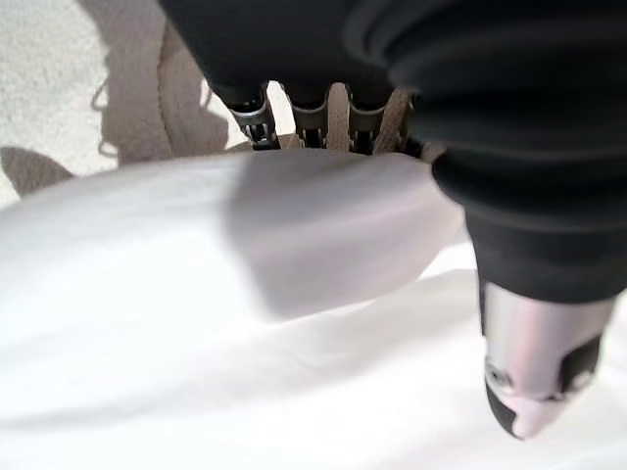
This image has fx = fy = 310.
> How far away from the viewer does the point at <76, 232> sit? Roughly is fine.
around 15 cm
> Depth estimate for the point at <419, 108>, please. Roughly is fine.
around 6 cm
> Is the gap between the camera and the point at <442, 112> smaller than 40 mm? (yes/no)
no
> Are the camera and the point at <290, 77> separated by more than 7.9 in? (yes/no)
no
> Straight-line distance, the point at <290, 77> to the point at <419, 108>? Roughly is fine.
around 4 cm
